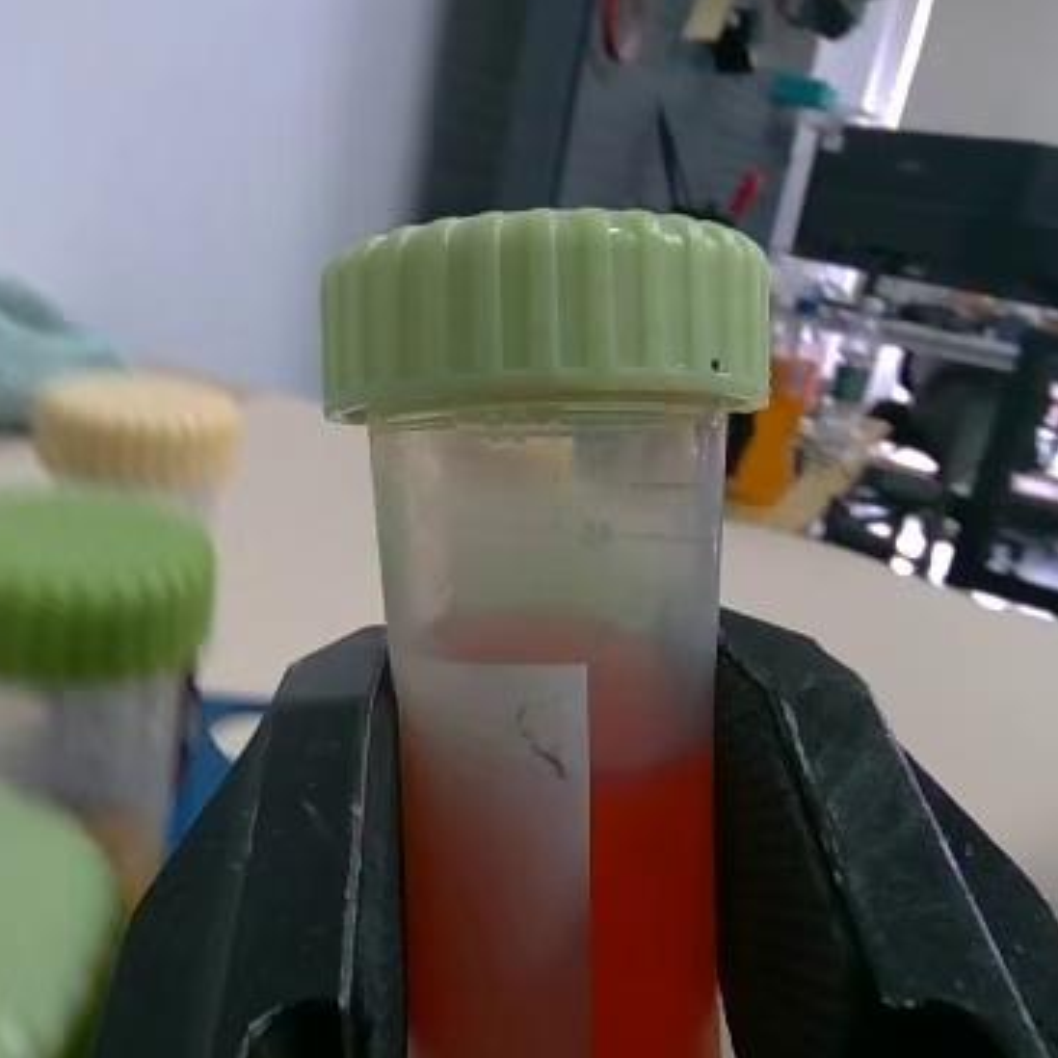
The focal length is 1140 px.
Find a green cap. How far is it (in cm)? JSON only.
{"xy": [539, 304], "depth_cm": 7.2}
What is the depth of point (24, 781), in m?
0.130
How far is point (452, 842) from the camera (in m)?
0.079
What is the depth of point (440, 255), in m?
0.074
